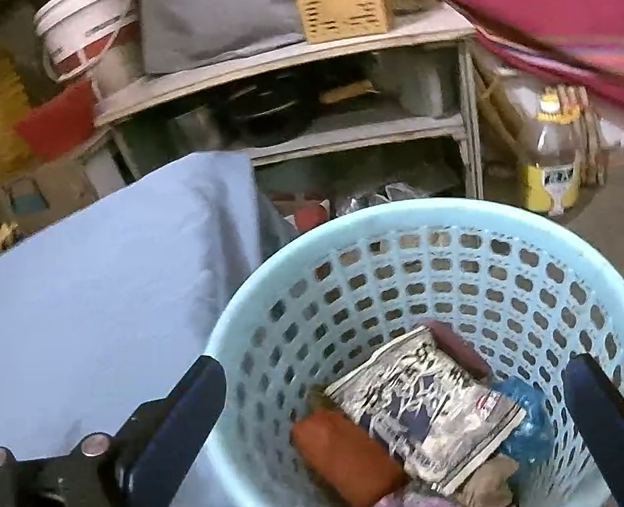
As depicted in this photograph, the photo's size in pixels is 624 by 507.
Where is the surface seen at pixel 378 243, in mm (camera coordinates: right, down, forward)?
(51, -8, 315)

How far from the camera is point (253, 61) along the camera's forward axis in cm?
69.9

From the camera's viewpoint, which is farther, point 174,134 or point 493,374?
point 174,134

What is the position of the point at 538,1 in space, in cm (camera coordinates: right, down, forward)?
(53.0, -63.1, 76.8)

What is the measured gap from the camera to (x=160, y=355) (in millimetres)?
281

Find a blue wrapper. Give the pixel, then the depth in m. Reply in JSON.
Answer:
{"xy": [530, 425], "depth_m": 0.254}

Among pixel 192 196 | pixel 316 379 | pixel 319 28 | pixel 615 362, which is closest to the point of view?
pixel 615 362

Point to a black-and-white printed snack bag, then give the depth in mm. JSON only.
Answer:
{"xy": [431, 408], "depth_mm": 274}

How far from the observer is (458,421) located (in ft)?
0.859

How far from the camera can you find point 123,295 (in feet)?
1.165

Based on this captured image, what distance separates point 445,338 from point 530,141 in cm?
75.1

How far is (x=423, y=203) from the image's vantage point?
0.973 feet

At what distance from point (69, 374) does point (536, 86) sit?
1.231m

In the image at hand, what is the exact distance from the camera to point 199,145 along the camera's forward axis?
917 millimetres

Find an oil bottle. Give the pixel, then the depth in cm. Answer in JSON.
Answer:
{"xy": [552, 160], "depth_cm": 84.9}

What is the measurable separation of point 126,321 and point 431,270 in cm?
26.1

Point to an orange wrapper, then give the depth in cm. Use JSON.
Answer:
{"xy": [344, 455], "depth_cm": 27.4}

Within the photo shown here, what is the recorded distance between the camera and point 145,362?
280mm

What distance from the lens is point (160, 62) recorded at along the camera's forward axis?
0.915 meters

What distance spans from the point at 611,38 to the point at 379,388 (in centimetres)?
110.5

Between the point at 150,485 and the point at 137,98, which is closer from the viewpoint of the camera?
the point at 150,485
